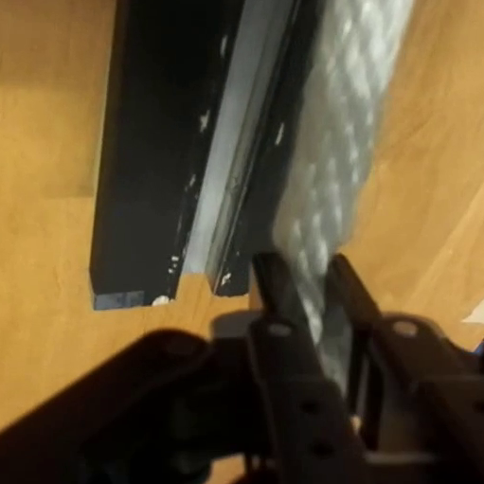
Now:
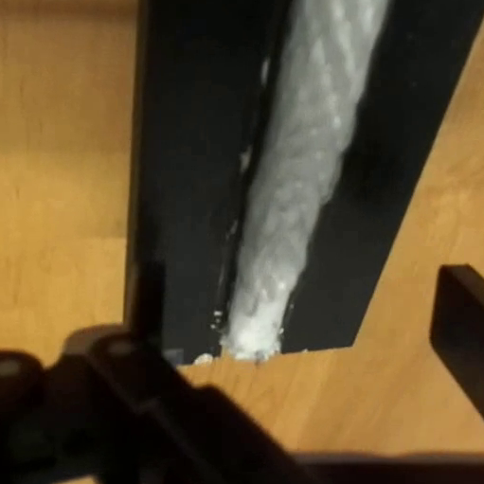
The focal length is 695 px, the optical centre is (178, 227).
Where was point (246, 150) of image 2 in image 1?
[206, 113]
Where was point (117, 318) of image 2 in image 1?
[77, 277]
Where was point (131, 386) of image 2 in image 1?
on the gripper
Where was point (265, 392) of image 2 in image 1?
hidden
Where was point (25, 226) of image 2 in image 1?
out of view
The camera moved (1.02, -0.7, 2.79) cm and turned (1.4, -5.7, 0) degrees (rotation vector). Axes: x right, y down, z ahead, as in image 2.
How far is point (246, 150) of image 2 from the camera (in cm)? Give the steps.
Same point in image 1: (206, 113)
Lens distortion: small
With the camera's turn undone = (206, 113) rotated by (-1.4, 5.7, 0) degrees = (276, 129)
Shift in x = 276 - 246 = 30 px
Pixels from centre = 276 - 178 = 98 px
Depth = (focal length × move right - pixels from centre × move ahead) / shift = (695 × 1.02 - 98 × 2.79) / 30 = (708.9 - 273.42) / 30 = 435.48 / 30 = 14.5 cm
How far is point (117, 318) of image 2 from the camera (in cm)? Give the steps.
Same point in image 1: (77, 277)
Lens distortion: small
With the camera's turn undone = (77, 277) rotated by (-1.4, 5.7, 0) degrees = (147, 294)
Shift in x = 147 - 117 = 30 px
Pixels from centre = 147 - 178 = -31 px
Depth = (focal length × move right - pixels from centre × move ahead) / shift = (695 × 1.02 - (-31) × 2.79) / 30 = (708.9 - (-86.49)) / 30 = 795.39 / 30 = 26.5 cm
